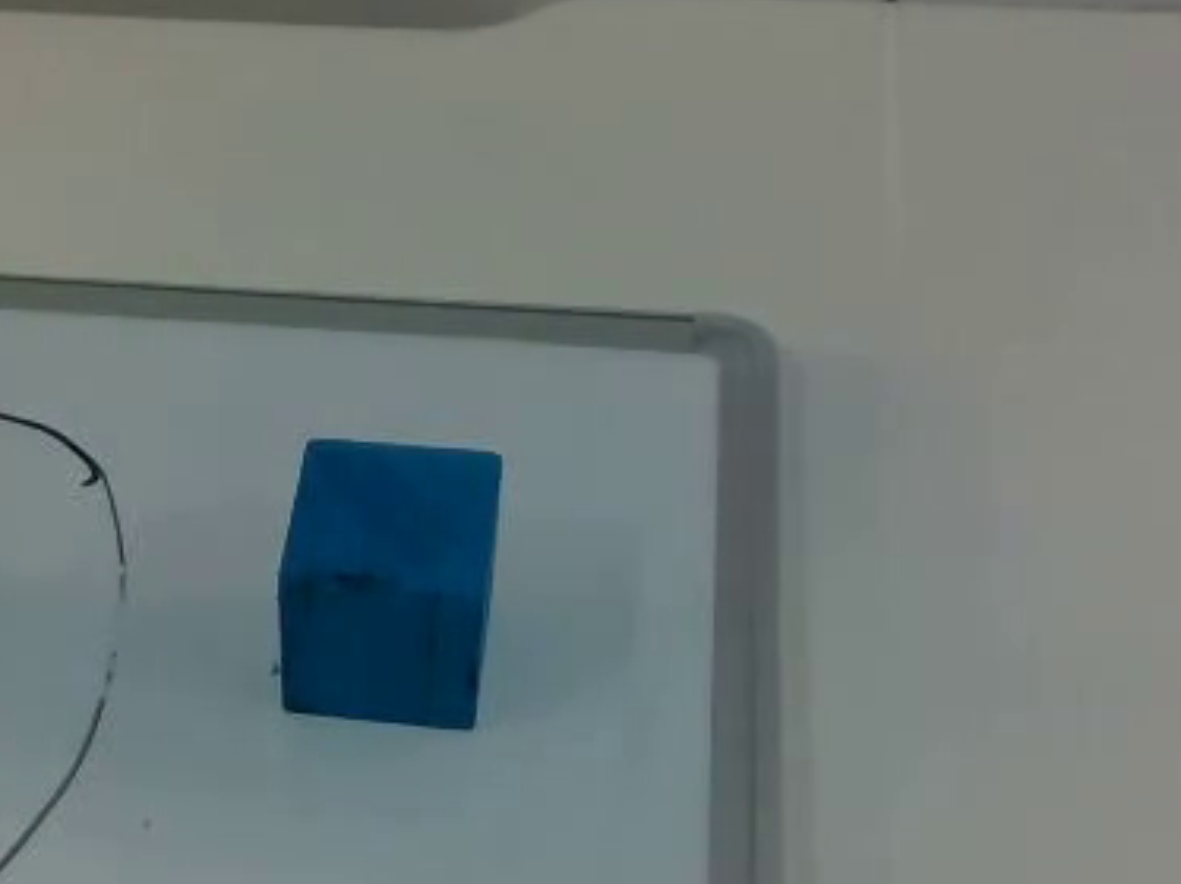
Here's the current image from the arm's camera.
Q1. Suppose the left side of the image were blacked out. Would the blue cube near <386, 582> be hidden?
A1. yes

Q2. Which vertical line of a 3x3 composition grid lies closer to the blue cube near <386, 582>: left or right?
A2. left

